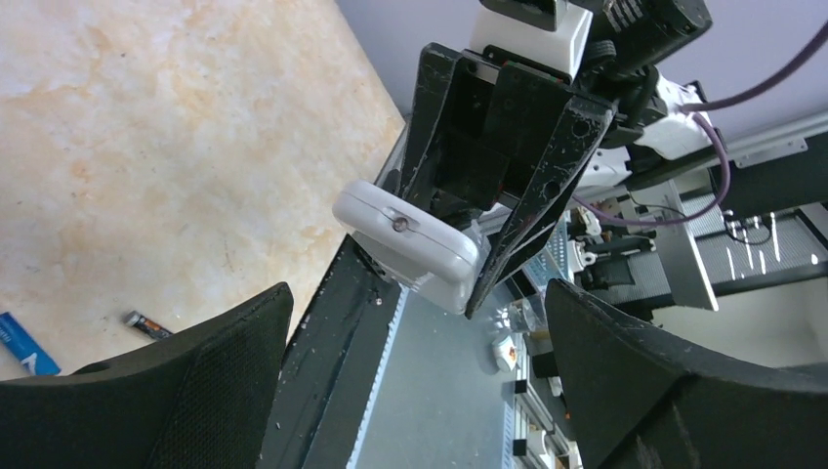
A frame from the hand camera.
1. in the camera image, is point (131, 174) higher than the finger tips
Yes
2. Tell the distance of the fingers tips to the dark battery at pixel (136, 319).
22.8 centimeters
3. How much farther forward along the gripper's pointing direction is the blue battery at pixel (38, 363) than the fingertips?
1.1 centimeters
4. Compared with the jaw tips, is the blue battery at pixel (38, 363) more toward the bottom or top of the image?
Bottom
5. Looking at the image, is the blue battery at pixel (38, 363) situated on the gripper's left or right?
Left
